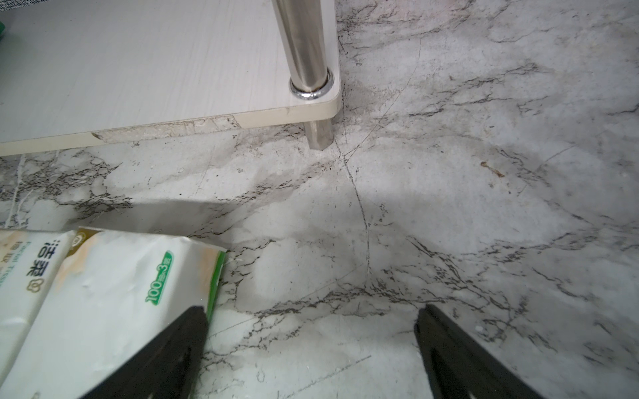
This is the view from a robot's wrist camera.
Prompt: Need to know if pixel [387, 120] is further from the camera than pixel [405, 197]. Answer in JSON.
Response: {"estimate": true}

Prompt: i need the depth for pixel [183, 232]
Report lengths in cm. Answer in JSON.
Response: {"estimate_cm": 20.3}

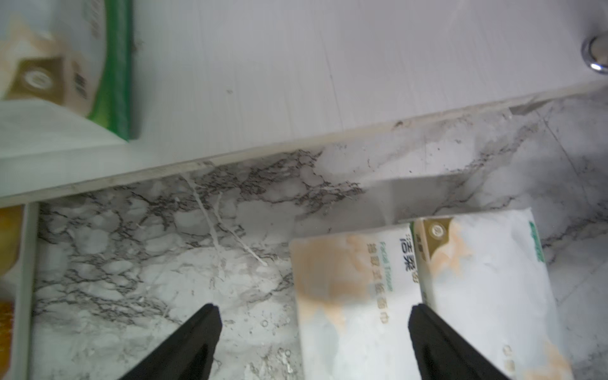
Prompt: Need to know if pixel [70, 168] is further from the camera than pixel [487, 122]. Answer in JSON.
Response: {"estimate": false}

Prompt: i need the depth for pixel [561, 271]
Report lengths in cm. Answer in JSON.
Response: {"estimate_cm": 19.7}

